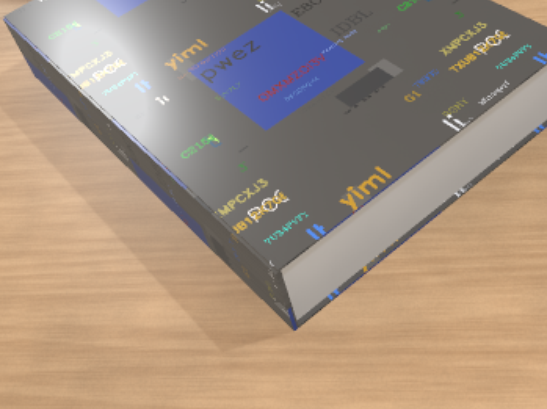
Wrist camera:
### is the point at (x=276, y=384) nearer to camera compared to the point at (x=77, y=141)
Yep.

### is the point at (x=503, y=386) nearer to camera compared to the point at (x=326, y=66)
Yep.

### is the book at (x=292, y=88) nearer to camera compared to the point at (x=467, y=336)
Nope.

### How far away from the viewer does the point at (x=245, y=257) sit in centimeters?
~24.3 cm.

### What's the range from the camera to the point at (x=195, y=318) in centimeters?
~26.0 cm.

